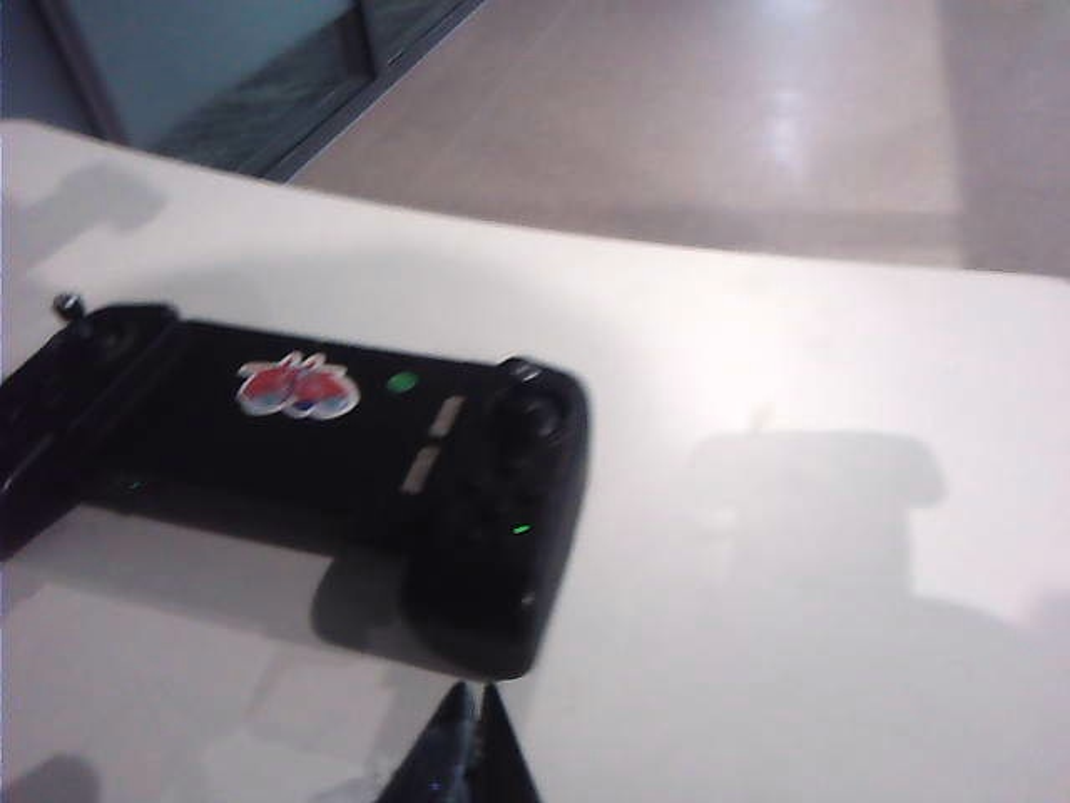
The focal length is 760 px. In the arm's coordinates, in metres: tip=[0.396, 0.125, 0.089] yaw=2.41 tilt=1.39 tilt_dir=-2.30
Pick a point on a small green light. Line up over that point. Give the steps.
Small green light: at (398, 383)
Going straight down, the gripper lands: below the picture
Error right in the picture ≈ -0.051 m
Error up in the picture ≈ 0.163 m
Picture right, in the arm's axes = (cos(yaw), sin(yaw)) = (cos(2.41), sin(2.41)) = (-0.744, 0.668)
Picture up, in the arm's axes = (-sin(yaw), cos(yaw)) = (-0.668, -0.744)
Move = error right * picture right + error up * picture up = -0.051 * (-0.744, 0.668) + 0.163 * (-0.668, -0.744) = (-0.071, -0.155) m
New position = tip + move = (0.396, 0.125) + (-0.071, -0.155) = (0.325, -0.030) m
Length of the move = sqrt((-0.071)^2 + (-0.155)^2) = 0.170 m
Lined up already (within 0.02 m)? 0.170 >= 0.02, so no
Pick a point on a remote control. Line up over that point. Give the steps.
Remote control: at (447, 464)
Going straight down, the gripper lands: below the picture
Error right in the picture ≈ -0.028 m
Error up in the picture ≈ 0.121 m
Picture right, in the arm's axes = (cos(yaw), sin(yaw)) = (cos(2.41), sin(2.41)) = (-0.744, 0.668)
Picture up, in the arm's axes = (-sin(yaw), cos(yaw)) = (-0.668, -0.744)
Move = error right * picture right + error up * picture up = -0.028 * (-0.744, 0.668) + 0.121 * (-0.668, -0.744) = (-0.060, -0.109) m
New position = tip + move = (0.396, 0.125) + (-0.060, -0.109) = (0.336, 0.016) m
Length of the move = sqrt((-0.060)^2 + (-0.109)^2) = 0.124 m
Lined up already (within 0.02 m)? 0.124 >= 0.02, so no
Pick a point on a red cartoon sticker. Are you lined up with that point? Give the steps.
Red cartoon sticker: at (295, 385)
Going straight down, the gripper lands: below the picture
Error right in the picture ≈ -0.089 m
Error up in the picture ≈ 0.162 m
Picture right, in the arm's axes = (cos(yaw), sin(yaw)) = (cos(2.41), sin(2.41)) = (-0.744, 0.668)
Picture up, in the arm's axes = (-sin(yaw), cos(yaw)) = (-0.668, -0.744)
Move = error right * picture right + error up * picture up = -0.089 * (-0.744, 0.668) + 0.162 * (-0.668, -0.744) = (-0.042, -0.180) m
New position = tip + move = (0.396, 0.125) + (-0.042, -0.180) = (0.354, -0.055) m
Length of the move = sqrt((-0.042)^2 + (-0.180)^2) = 0.185 m
Lined up (within 0.02 m)? 0.185 >= 0.02, so no
